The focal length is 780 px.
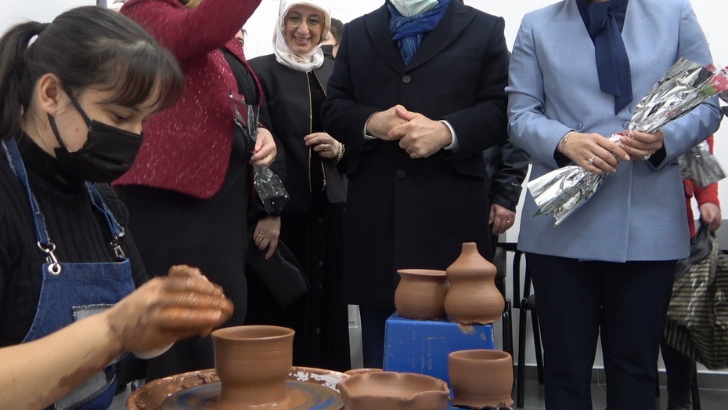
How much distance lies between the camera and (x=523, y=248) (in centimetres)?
237

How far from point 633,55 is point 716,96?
0.92ft

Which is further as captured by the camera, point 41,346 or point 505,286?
point 505,286

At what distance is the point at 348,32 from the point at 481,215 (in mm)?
781

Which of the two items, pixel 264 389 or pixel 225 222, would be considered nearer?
pixel 264 389

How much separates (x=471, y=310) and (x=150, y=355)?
590 millimetres

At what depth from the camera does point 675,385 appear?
12.2 feet

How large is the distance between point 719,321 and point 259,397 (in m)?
2.75

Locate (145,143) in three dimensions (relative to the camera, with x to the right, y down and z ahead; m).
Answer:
(-0.55, -0.16, 1.96)

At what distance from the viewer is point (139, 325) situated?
3.30 ft

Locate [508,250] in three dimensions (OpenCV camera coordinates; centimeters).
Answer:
(78, 24, 431)

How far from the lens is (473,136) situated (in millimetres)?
2376

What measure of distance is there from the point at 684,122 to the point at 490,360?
127cm

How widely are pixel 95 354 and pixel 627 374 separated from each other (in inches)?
65.2

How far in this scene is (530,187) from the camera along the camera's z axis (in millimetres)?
2296

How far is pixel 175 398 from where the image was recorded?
1.26 m

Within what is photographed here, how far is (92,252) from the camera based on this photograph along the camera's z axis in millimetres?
1343

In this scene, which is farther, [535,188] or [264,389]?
[535,188]

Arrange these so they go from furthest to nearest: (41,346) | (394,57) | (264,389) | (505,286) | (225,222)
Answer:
(505,286) > (394,57) > (225,222) > (264,389) > (41,346)

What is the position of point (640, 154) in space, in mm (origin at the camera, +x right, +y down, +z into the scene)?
(750, -137, 2169)

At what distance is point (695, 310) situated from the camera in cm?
341

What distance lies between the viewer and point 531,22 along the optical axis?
8.03ft

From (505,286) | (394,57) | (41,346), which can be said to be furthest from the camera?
(505,286)
